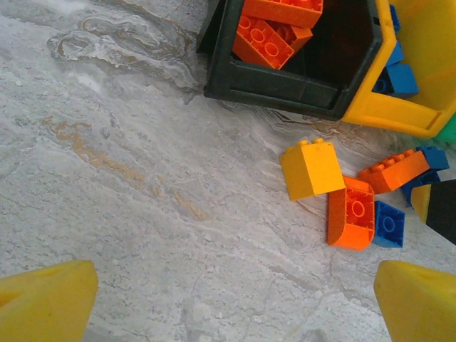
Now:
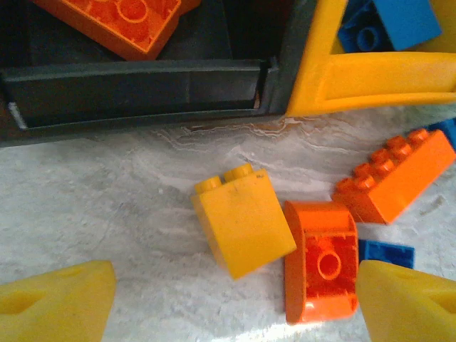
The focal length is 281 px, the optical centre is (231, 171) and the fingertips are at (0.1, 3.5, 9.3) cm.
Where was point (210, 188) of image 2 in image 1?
[306, 144]
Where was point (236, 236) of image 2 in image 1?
[318, 171]
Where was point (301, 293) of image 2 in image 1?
[342, 220]
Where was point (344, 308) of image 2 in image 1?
[364, 238]
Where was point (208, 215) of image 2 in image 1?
[304, 156]
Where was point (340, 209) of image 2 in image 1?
[364, 181]
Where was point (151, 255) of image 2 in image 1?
[255, 184]
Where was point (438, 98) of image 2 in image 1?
[420, 132]
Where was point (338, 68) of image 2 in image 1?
[373, 99]
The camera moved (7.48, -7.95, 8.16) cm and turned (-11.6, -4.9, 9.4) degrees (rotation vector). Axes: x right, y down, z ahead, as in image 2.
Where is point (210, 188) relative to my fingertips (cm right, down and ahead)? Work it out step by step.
In image 1: (306, 144)
Lens distortion: small
Corrected for the turn = (306, 144) rotated by (11.6, 4.9, -9.4) degrees = (326, 68)
Parallax in y = 68 - 188 = -120 px
Pixels from centre = 68 - 171 = -103 px
Depth = (focal length * move down - pixels from centre * move ahead) / parallax = (281 * (-7.95) - (-103) * 8.16) / (-120) = (-2233.95 - (-840.48)) / (-120) = -1393.47 / (-120) = 11.6 cm
Right of the camera = (x - centre x) * depth / focal length = (210 - 231) * 11.6 / 281 = -0.9 cm
Down from the camera = (y - centre y) * depth / focal length = (188 - 171) * 11.6 / 281 = 0.7 cm
Offset = (right, down, depth) - fingertips = (-0.9, 0.7, 11.6) - (0.1, 3.5, 9.3) = (-1.0, -2.8, 2.3) cm
If I closed now, would that point be between the fingertips? no
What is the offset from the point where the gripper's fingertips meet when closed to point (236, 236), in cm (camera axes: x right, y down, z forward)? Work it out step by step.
In image 1: (318, 171)
Lens distortion: small
Corrected for the turn = (318, 171) rotated by (11.6, 4.9, -9.4) degrees = (342, 95)
Parallax in y = 95 - 236 = -141 px
Pixels from centre = 95 - 171 = -76 px
Depth = (focal length * move down - pixels from centre * move ahead) / parallax = (281 * (-7.95) - (-76) * 8.16) / (-141) = (-2233.95 - (-620.16)) / (-141) = -1613.79 / (-141) = 11.4 cm
Right of the camera = (x - centre x) * depth / focal length = (236 - 231) * 11.4 / 281 = 0.2 cm
Down from the camera = (y - centre y) * depth / focal length = (236 - 171) * 11.4 / 281 = 2.6 cm
Offset = (right, down, depth) - fingertips = (0.2, 2.6, 11.4) - (0.1, 3.5, 9.3) = (0.1, -0.9, 2.1) cm
If I closed now, would that point be between the fingertips? no
